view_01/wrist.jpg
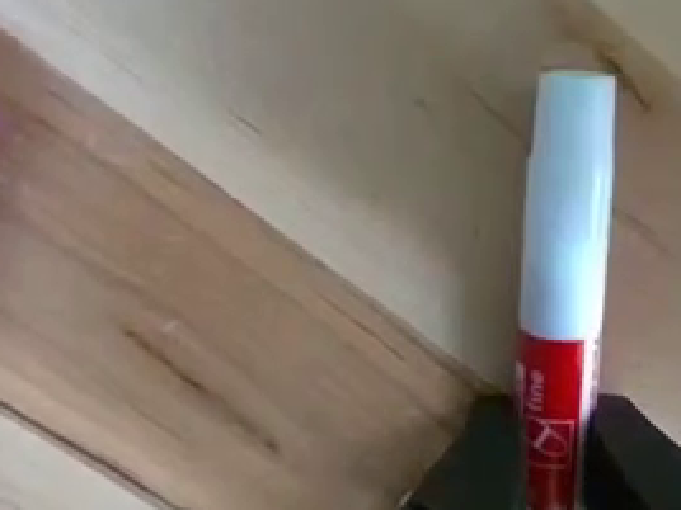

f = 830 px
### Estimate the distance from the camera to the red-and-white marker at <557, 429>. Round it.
3 in

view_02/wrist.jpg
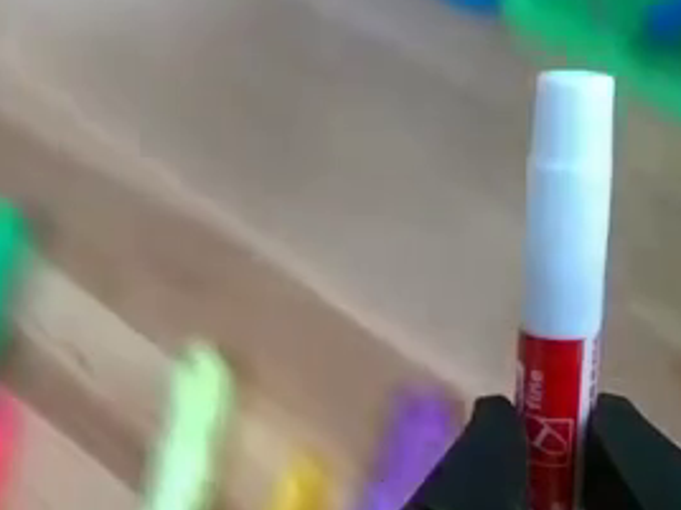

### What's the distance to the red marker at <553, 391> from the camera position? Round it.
4 in

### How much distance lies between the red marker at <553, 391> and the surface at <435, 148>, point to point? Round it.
6 in

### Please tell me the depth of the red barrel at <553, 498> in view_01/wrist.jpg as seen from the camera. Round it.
3 in

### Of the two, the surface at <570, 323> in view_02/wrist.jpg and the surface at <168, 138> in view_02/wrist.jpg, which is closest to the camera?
the surface at <570, 323> in view_02/wrist.jpg

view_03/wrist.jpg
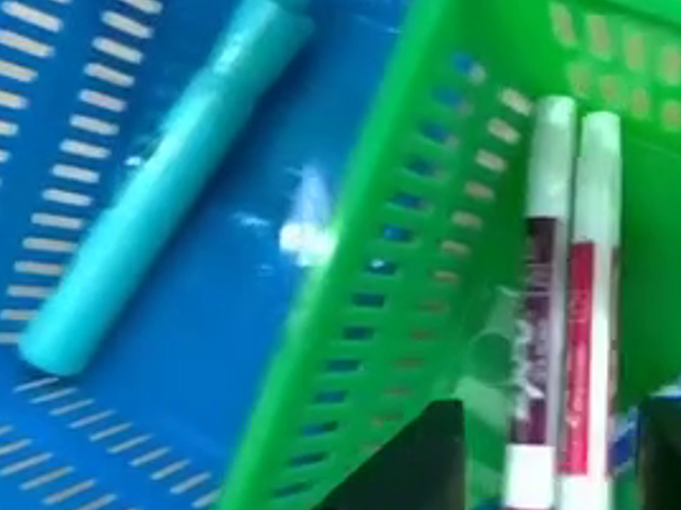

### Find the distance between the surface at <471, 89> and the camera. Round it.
6 in

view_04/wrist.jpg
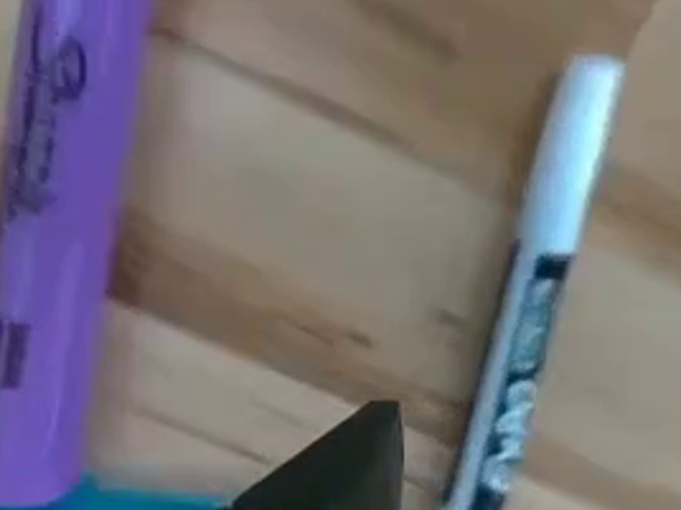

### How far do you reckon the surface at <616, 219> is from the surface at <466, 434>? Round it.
2 in

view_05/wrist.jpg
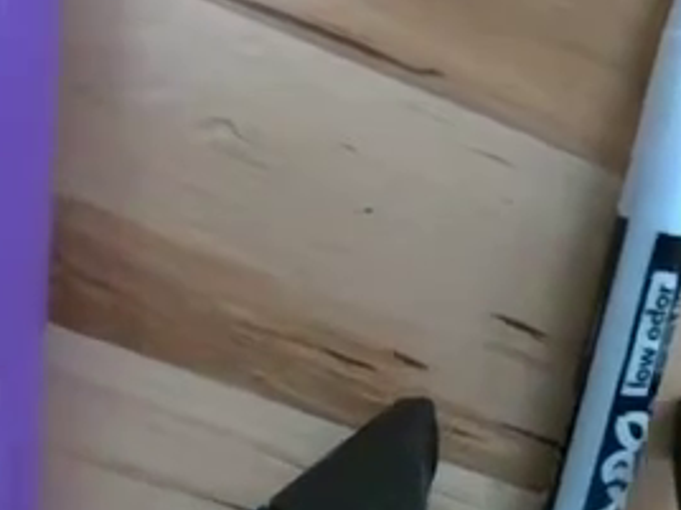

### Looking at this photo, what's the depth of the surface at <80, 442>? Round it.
4 in

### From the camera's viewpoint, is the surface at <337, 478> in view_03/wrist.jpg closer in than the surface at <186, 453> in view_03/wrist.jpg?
yes

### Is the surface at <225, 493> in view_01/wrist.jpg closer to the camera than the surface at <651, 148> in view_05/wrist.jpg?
no

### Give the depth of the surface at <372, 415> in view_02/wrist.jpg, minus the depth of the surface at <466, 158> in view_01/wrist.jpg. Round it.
6 in

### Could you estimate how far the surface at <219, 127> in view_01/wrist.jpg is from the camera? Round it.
3 in

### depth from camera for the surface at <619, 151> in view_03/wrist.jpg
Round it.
7 in

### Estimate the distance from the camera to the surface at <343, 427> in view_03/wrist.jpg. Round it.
7 in

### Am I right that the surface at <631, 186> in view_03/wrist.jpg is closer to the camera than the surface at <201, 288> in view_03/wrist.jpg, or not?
yes

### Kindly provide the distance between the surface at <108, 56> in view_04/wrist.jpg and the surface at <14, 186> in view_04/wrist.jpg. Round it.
1 in

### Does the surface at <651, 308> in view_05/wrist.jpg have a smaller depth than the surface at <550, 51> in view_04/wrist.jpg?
yes

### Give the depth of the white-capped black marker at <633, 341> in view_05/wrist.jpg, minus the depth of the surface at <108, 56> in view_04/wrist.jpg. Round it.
-2 in

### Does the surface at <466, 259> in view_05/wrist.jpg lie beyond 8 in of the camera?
no

